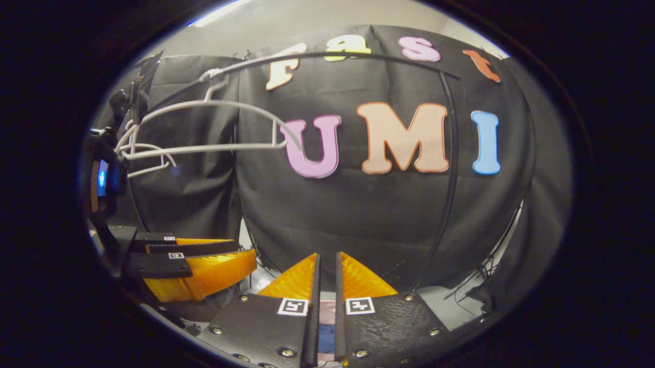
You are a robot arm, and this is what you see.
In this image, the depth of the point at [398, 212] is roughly 59 cm.
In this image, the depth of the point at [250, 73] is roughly 73 cm.
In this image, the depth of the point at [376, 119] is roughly 53 cm.
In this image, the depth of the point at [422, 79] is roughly 43 cm.
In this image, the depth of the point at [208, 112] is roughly 64 cm.
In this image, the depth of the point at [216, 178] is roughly 70 cm.
